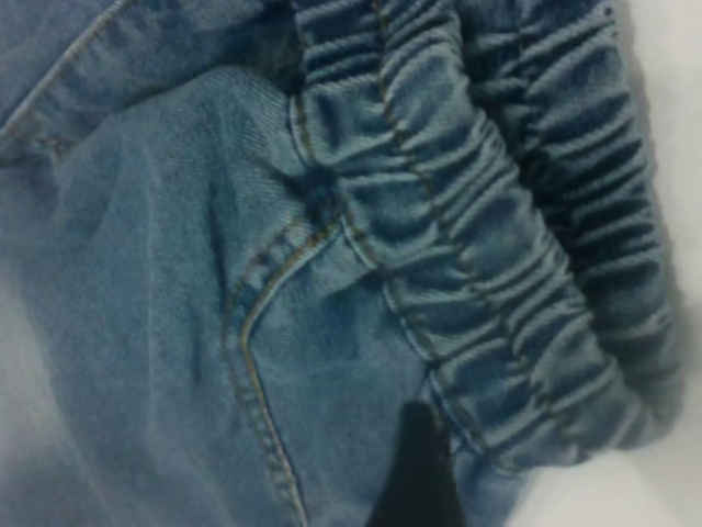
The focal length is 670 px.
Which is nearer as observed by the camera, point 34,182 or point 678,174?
point 678,174

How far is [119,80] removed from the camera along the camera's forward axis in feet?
0.70

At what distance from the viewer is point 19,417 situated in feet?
1.11

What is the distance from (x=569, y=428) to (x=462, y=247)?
45 mm

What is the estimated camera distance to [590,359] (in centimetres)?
13.9

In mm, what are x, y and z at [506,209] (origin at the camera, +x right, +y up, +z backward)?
(35, 13, -143)

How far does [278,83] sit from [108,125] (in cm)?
7.8

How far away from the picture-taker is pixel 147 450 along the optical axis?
26.7 cm

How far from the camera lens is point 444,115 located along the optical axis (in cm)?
14.4

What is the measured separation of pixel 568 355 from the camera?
0.14 meters

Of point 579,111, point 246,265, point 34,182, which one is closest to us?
point 579,111

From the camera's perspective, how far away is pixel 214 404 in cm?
21.9

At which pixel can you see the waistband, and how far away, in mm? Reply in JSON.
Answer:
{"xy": [483, 240], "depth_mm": 147}

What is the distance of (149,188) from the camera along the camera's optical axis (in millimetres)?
208

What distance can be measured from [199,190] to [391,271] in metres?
0.07

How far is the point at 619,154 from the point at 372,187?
0.175ft

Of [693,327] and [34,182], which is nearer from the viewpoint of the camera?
[693,327]

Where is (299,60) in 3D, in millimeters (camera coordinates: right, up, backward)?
(-11, 53, -171)
